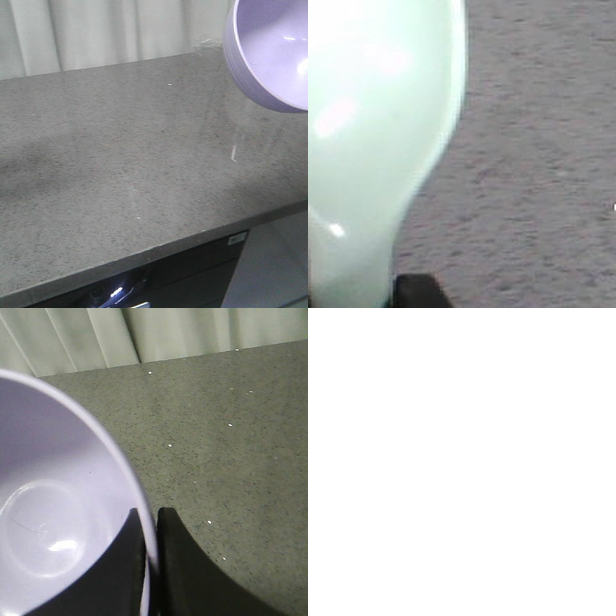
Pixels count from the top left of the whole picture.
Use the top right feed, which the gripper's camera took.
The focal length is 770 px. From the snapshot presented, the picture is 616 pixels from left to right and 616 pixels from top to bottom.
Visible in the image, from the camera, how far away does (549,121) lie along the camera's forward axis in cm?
44.8

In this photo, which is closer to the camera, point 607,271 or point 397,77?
point 397,77

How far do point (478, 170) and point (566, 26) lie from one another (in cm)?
11.7

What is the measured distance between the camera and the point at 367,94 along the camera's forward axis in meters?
0.129

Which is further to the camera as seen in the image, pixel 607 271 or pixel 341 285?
pixel 607 271

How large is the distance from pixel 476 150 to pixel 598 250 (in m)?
0.081

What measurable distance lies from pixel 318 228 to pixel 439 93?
0.030 m

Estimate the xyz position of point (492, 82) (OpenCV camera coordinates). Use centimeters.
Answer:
(1.7, -4.1, 45.2)

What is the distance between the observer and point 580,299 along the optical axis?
408mm

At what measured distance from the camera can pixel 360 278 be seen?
0.113m

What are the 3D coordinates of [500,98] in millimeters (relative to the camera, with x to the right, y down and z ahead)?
(21, -32, 449)

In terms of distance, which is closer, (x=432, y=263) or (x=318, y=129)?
(x=318, y=129)

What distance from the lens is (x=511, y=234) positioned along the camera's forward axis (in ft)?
1.357

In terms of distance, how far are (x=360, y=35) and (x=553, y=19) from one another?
0.366 m

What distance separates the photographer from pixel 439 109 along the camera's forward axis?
0.406 ft

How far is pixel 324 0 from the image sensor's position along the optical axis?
0.130 meters

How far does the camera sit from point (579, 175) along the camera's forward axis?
437mm
